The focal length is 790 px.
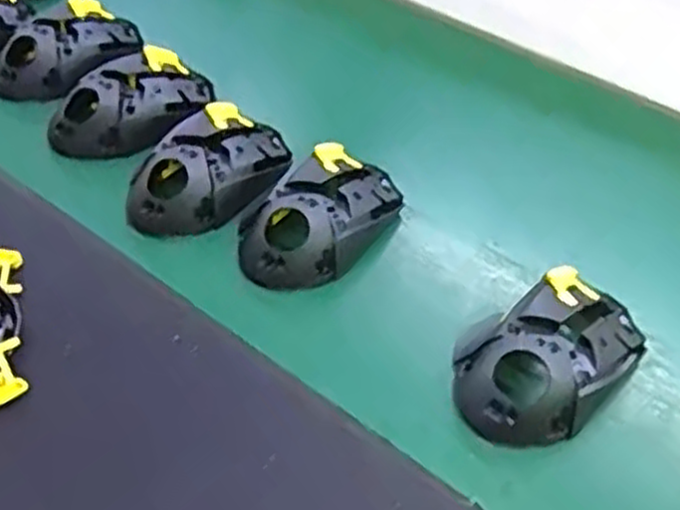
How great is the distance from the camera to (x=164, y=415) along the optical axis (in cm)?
37.4

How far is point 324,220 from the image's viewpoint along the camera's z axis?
449 mm

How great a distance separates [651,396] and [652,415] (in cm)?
1.8

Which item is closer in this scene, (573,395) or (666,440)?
(573,395)

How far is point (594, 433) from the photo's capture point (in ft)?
2.58

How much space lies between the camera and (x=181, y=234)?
1.541ft

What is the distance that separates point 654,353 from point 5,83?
2.009ft

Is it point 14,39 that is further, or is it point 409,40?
point 409,40

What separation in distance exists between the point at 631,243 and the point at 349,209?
0.40m

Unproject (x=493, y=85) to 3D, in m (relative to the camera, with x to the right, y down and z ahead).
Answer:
(0.149, -0.165, 0.780)

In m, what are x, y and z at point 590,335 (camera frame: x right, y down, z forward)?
(0.125, 0.040, 0.401)

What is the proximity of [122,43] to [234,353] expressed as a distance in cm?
30.9

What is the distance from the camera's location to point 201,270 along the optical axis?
1.606 feet

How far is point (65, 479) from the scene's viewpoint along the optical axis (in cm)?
35.4

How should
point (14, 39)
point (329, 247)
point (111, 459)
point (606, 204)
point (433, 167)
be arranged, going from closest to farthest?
point (111, 459) < point (329, 247) < point (14, 39) < point (606, 204) < point (433, 167)

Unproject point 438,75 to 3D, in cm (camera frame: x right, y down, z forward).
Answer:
(10.0, -18.3, 81.3)

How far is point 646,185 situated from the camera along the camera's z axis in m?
0.74

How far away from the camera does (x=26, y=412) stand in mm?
370

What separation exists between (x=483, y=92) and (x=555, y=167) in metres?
0.10

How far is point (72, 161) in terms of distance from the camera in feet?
1.69

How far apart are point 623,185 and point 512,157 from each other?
0.11 metres

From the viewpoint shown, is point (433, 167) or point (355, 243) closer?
point (355, 243)

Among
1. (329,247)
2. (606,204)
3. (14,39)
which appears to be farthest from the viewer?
(606,204)
